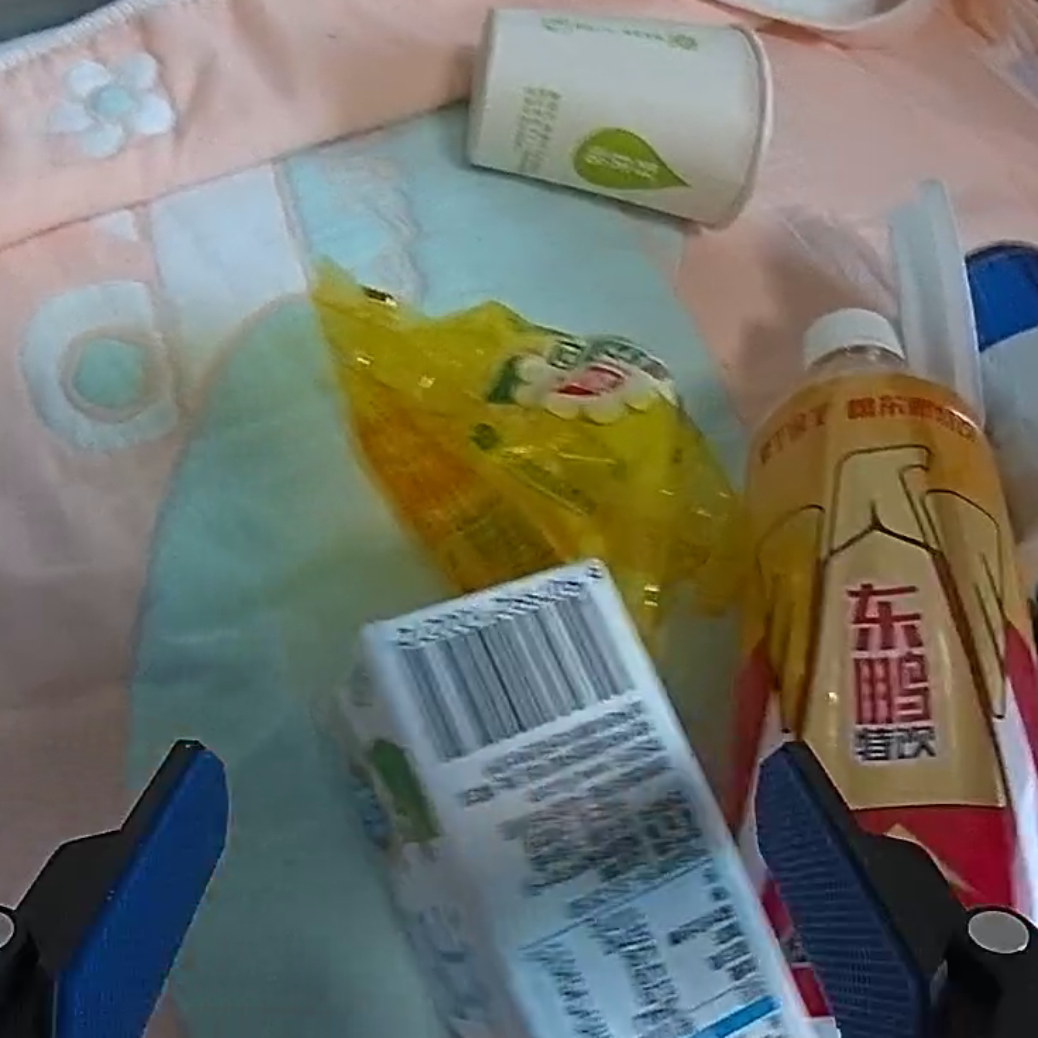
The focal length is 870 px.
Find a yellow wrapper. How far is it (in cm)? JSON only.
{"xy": [502, 450], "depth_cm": 16.8}
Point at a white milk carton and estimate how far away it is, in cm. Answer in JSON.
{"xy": [573, 859], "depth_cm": 11.5}
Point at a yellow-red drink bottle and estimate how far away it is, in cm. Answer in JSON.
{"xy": [883, 605], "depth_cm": 15.5}
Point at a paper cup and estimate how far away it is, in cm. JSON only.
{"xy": [615, 112], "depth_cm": 22.9}
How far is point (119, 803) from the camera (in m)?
0.158
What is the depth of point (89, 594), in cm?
17.5
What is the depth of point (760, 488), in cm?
19.3
